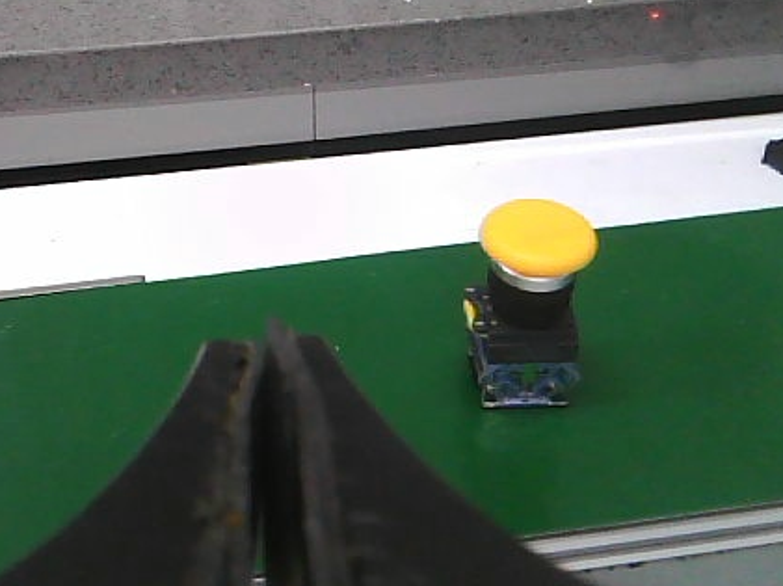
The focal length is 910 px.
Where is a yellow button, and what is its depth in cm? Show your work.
Position in the image: (544, 239)
Opposite edges: (480, 238), (596, 238)
Size in pixels = 596 − 480 = 116 px
True size ≈ 3.9 cm
Depth = focal length × true size ÷ size in pixels = 910 × 3.9 ÷ 116 = 30.6 cm
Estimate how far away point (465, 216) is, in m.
0.553
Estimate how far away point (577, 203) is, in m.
0.557
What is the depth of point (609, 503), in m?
0.311
